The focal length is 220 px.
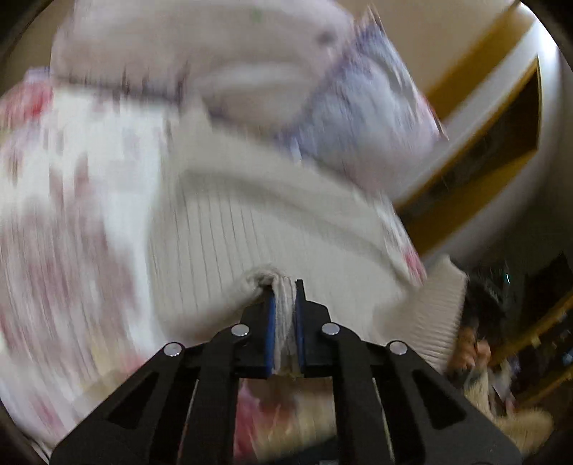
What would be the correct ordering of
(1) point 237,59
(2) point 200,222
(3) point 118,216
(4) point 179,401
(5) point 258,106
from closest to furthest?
(4) point 179,401
(3) point 118,216
(2) point 200,222
(1) point 237,59
(5) point 258,106

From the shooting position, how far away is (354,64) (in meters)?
0.366

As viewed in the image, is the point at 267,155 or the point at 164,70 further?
the point at 267,155

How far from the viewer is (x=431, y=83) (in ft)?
1.434

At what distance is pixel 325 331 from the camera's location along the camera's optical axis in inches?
3.05

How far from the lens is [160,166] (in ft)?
0.687

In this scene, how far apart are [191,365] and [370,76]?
1.859 feet

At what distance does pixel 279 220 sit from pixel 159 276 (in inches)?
6.19

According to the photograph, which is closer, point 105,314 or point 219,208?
point 105,314

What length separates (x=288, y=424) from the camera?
0.421 feet

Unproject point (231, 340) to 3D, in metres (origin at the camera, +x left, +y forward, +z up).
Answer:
(0.020, 0.072, -0.038)

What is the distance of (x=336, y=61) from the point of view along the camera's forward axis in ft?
1.093

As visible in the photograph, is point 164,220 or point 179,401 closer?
point 179,401

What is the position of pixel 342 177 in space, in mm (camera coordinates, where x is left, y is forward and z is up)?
(-145, 537, 146)

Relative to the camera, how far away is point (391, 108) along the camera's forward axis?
16.78 inches

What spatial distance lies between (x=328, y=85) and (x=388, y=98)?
0.162m

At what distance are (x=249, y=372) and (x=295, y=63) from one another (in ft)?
1.329

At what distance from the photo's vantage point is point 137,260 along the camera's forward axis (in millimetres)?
139

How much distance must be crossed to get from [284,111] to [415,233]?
1955 mm

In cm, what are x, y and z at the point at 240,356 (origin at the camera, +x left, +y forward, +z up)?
(1.5, 6.7, -4.2)

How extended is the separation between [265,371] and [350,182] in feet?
1.816

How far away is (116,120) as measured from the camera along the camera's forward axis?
0.203 metres

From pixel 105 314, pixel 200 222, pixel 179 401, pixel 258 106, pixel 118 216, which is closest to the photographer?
pixel 179 401
